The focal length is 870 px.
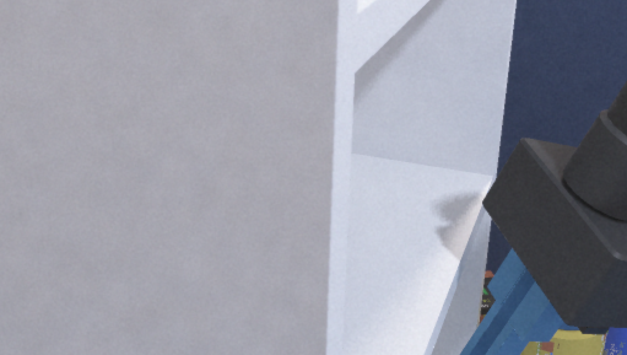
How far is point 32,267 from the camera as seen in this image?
298 millimetres

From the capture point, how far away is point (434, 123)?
2.242ft

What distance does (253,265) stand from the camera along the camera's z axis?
267mm

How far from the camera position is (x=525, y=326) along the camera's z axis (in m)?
0.52

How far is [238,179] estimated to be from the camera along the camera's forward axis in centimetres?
25.7

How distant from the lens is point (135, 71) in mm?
254

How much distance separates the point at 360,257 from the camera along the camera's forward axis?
56.6 cm

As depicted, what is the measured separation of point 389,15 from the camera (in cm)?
28.0
